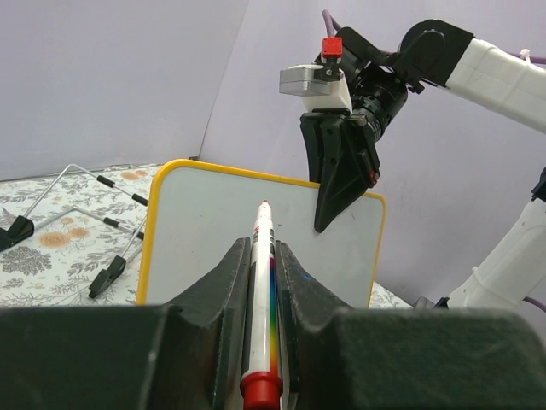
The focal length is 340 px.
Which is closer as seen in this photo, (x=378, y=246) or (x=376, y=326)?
(x=376, y=326)

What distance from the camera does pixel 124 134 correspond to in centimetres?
79.3

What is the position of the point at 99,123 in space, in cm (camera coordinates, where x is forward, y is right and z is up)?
(72.5, -36.5, 18.5)

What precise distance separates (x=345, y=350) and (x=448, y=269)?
2.752 feet

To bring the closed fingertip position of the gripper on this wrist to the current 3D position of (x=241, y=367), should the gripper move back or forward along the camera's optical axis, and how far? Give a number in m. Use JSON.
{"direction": "back", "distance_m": 0.065}

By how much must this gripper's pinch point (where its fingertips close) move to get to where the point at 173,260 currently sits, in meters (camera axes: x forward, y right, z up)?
(0.114, -0.071, -0.023)

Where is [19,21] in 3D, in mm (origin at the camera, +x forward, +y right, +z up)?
(520, -388, 292)

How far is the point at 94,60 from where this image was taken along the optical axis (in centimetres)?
64.4

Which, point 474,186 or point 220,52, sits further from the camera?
point 220,52

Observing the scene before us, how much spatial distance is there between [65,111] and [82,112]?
3.6 cm

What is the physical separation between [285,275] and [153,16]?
768 mm

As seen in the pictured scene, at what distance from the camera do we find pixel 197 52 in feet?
2.752

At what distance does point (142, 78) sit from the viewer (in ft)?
2.468

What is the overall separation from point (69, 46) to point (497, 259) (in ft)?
2.520

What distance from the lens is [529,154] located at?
64.2 centimetres

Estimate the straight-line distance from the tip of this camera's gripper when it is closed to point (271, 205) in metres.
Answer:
0.181

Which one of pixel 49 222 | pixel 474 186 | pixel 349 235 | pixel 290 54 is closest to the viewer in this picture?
pixel 349 235

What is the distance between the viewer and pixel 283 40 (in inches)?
33.37

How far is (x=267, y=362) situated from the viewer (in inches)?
3.20

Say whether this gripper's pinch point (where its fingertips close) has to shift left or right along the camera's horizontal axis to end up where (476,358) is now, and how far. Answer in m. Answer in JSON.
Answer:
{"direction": "right", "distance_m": 0.021}

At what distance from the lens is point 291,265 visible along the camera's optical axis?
0.360 feet

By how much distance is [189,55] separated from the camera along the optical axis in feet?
2.698

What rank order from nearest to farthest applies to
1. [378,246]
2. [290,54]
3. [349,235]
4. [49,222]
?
[349,235], [378,246], [49,222], [290,54]

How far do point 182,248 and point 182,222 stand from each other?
0.021 m

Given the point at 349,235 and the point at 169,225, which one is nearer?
the point at 169,225

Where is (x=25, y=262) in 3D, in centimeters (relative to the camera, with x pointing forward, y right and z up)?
(45.8, -33.4, -7.5)

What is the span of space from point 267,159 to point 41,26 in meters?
0.564
